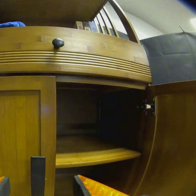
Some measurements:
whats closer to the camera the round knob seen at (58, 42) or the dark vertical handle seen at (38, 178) Closer: the dark vertical handle
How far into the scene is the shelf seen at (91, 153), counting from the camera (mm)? The shelf seen at (91, 153) sits about 352 mm away.
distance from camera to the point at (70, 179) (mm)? 567 mm or so.
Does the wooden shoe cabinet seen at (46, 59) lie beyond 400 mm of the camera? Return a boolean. false
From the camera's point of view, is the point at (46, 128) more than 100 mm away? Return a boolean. true
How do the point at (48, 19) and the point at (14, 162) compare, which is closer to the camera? Going with the point at (14, 162).
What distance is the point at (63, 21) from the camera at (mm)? It's 736 mm away.
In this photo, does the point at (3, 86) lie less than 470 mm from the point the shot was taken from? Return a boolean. true
